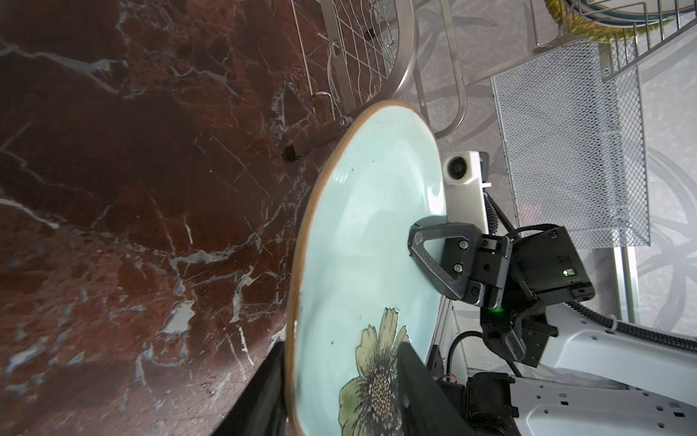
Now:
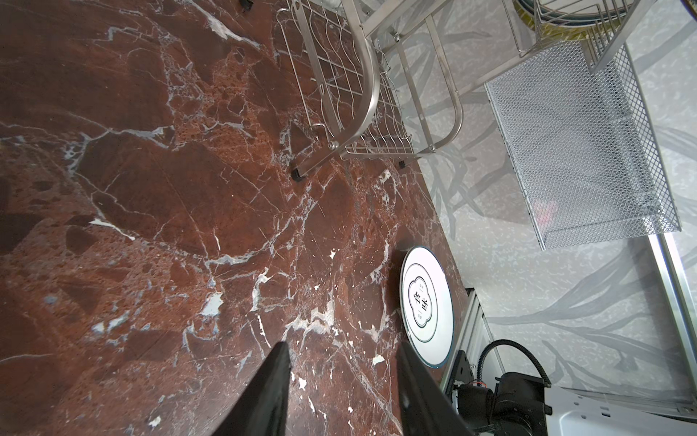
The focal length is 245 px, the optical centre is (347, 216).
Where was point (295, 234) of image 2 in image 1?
[286, 224]
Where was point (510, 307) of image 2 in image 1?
hidden
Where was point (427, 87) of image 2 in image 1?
[425, 71]
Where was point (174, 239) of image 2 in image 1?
[125, 229]
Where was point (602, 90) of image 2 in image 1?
[597, 100]
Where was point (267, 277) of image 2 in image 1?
[252, 278]
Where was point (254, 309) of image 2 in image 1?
[235, 319]
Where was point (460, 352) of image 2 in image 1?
[434, 346]
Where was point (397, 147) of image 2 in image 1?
hidden
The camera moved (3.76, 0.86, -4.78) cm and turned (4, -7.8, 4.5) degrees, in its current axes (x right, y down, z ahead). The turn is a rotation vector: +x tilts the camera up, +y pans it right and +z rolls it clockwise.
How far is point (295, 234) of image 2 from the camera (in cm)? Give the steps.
Same point in image 1: (286, 224)
Lens distortion: small
Corrected for the turn = (286, 224) rotated by (-4, 7.8, -4.5) degrees = (322, 244)
Shift in x = 322 - 295 = 27 px
Pixels from centre = 322 - 347 = -25 px
Depth = (focal length * move right - pixels from centre * move ahead) / shift = (245 * 3.76 - (-25) * (-4.78)) / 27 = (921.2 - 119.5) / 27 = 801.7 / 27 = 29.7 cm
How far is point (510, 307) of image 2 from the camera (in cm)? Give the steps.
Same point in image 1: hidden, so can't triangulate
Depth ≈ 67.2 cm
